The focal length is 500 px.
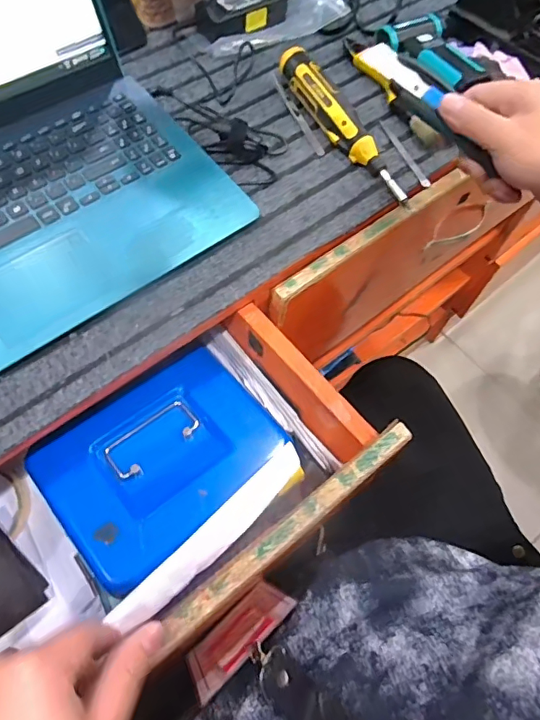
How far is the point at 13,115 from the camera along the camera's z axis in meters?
0.482

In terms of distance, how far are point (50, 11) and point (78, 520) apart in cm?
49.1

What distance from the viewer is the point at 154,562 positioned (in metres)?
0.395

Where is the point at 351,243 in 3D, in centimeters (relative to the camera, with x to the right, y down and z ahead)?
(7.9, -11.2, 47.7)

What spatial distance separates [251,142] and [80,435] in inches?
12.77

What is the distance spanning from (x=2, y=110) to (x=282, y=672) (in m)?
0.541

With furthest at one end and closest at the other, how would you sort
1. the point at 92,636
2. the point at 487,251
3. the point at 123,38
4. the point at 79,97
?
the point at 487,251
the point at 123,38
the point at 79,97
the point at 92,636

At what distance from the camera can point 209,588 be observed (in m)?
0.334

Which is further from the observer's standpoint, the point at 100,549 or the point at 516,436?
the point at 516,436

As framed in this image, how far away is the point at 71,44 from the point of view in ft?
1.642

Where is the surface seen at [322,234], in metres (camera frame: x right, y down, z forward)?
(0.050, -0.119, 0.472)

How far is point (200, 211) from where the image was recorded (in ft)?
1.497

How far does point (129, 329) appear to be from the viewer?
416mm

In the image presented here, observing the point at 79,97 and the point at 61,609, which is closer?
the point at 61,609

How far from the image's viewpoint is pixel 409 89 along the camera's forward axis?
1.362 feet

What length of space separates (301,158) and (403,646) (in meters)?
0.447

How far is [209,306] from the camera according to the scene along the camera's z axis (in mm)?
431

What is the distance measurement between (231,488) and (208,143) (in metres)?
0.353

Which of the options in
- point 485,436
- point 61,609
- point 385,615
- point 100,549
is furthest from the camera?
point 485,436

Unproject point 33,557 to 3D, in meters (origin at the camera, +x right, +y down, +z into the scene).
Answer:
(-0.225, 0.188, 0.472)

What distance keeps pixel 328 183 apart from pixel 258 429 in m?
0.256

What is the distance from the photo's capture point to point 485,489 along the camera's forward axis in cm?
56.3

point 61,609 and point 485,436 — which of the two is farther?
point 485,436
